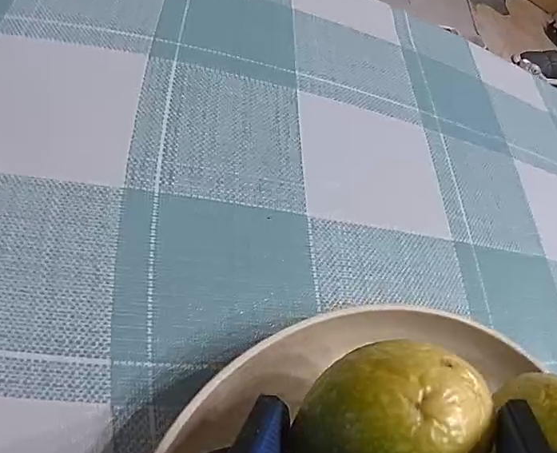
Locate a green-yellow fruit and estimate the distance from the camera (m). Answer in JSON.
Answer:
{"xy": [394, 431], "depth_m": 0.099}

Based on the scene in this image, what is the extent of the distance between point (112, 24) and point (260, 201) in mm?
131

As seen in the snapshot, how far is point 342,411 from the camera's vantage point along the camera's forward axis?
107 mm

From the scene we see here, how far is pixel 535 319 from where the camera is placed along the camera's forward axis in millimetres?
245

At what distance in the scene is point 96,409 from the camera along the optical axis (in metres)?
0.149

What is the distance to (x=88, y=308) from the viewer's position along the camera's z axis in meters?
0.166

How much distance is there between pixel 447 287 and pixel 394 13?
9.34 inches

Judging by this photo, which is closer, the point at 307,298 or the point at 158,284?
the point at 158,284

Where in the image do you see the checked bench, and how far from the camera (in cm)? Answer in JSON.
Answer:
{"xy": [85, 139], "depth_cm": 19.9}

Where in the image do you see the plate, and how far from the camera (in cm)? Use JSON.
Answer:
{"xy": [238, 386], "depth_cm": 14.4}

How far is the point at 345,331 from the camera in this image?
16.7cm

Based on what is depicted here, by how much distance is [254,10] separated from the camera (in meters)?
0.289

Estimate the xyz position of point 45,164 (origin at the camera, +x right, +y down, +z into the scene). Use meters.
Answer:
(-0.097, -0.027, 0.187)

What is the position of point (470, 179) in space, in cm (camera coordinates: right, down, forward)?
(11.6, -3.1, 28.5)

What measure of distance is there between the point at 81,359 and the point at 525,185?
0.961ft

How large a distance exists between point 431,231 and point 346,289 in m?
0.068

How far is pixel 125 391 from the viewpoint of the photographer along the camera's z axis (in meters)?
0.156

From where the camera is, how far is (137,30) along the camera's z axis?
9.58 inches

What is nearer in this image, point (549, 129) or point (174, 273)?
point (174, 273)

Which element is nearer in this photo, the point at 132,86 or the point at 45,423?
the point at 45,423
